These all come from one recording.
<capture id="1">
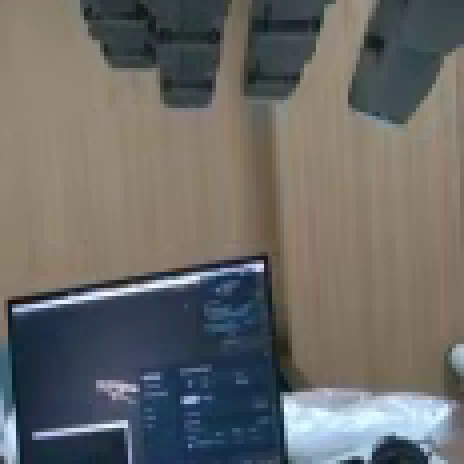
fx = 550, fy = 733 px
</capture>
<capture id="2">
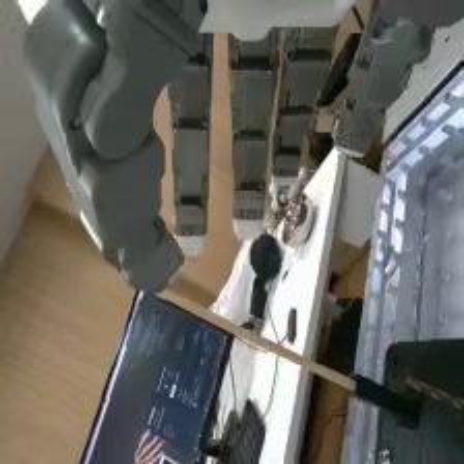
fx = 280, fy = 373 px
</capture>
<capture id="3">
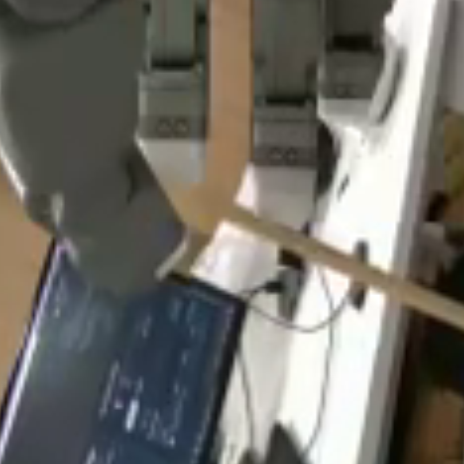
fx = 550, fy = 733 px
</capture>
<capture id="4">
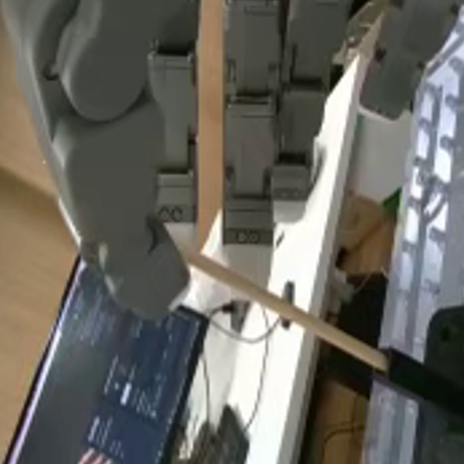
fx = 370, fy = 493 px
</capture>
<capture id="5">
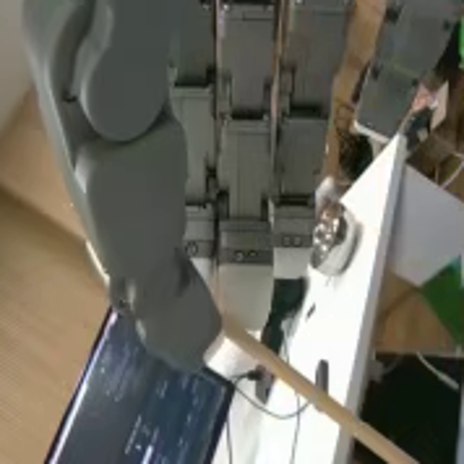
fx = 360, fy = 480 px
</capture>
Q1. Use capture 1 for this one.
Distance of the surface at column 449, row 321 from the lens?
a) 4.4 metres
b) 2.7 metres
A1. b

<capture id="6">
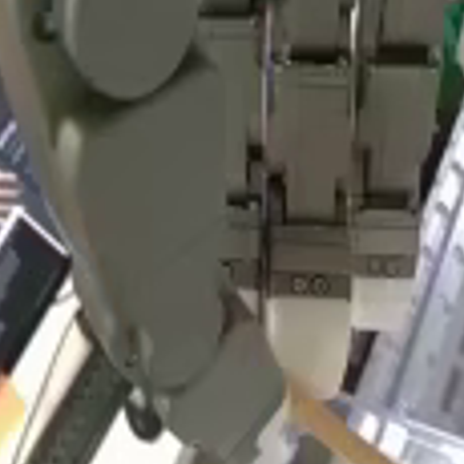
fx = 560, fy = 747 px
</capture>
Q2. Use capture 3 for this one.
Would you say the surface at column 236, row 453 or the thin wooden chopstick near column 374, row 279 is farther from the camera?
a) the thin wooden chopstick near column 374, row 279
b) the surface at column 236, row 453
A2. b

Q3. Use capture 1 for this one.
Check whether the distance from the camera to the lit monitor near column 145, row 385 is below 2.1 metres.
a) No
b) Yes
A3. b

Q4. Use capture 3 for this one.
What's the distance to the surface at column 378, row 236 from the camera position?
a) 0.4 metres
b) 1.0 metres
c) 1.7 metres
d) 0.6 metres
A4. d

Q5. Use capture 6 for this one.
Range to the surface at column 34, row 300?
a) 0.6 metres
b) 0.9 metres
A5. b

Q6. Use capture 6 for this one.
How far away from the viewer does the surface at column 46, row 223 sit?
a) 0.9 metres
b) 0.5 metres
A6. a

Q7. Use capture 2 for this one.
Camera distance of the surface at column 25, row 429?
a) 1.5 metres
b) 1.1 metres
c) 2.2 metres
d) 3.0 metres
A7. c

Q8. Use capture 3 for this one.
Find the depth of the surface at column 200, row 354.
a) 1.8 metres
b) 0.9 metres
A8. b

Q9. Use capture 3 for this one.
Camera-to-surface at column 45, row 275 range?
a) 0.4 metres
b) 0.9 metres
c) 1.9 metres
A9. b

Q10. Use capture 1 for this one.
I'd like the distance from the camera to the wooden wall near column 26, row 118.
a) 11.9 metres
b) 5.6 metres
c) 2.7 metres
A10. c

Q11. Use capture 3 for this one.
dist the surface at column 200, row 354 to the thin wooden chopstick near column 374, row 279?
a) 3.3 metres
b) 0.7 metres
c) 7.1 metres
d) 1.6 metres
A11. b

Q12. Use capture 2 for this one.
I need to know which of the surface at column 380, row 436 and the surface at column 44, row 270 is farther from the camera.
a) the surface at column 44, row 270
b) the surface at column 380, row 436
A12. a

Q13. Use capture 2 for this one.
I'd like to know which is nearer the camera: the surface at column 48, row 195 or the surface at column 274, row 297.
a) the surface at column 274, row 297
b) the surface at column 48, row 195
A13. a

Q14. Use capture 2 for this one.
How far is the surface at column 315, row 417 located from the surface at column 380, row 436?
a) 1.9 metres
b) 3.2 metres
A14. a

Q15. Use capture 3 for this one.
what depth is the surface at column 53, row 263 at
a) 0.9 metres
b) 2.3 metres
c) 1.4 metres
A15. a

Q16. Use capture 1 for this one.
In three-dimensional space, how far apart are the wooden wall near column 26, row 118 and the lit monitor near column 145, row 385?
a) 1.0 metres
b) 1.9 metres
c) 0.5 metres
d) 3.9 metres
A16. b

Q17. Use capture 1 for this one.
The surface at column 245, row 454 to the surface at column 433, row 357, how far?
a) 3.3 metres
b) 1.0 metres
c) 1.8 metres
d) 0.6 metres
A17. c

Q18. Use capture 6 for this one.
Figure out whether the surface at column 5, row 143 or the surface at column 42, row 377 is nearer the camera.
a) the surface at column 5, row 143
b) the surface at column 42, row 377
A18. a

